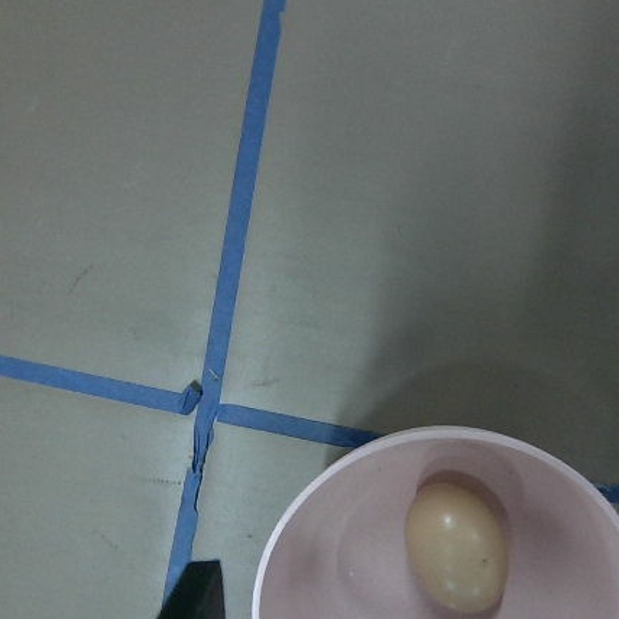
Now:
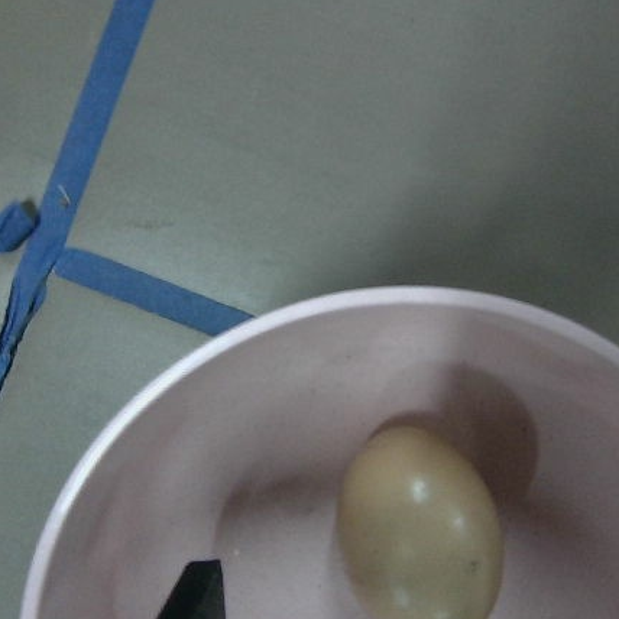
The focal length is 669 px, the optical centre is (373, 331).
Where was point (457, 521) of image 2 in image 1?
[474, 536]
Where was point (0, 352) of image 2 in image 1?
[194, 471]
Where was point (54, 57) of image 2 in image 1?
[193, 296]
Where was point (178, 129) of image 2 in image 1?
[272, 323]
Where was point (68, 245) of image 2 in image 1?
[221, 403]
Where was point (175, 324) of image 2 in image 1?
[291, 438]
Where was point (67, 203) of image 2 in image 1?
[216, 378]
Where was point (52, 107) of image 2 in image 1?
[197, 325]
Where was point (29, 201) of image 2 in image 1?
[194, 382]
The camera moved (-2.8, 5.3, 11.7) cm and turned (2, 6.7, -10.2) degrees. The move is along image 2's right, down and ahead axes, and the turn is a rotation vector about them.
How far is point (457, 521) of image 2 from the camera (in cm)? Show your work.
Same point in image 1: (474, 536)
Lens distortion: small
Corrected for the turn = (474, 536) rotated by (-2, -6.7, 10.2) degrees = (356, 568)
Disparity in x = 356 - 457 = -101 px
Pixels from centre = 356 - 373 = -17 px
Depth = (focal length · move right - pixels from centre · move ahead) / disparity = (669 · (-2.8) - (-17) · 11.7) / (-101) = (-1873.2 - (-198.9)) / (-101) = -1674.3 / (-101) = 16.6 cm
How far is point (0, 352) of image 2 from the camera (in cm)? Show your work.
Same point in image 1: (194, 471)
Lens distortion: small
Corrected for the turn = (194, 471) rotated by (-2, -6.7, 10.2) degrees = (80, 459)
Disparity in y = 459 - 352 = 107 px
Pixels from centre = 459 - 331 = 128 px
Depth = (focal length · move down - pixels from centre · move ahead) / disparity = (669 · 5.3 - 128 · 11.7) / 107 = (3545.7 - 1497.6) / 107 = 2048.1 / 107 = 19.1 cm
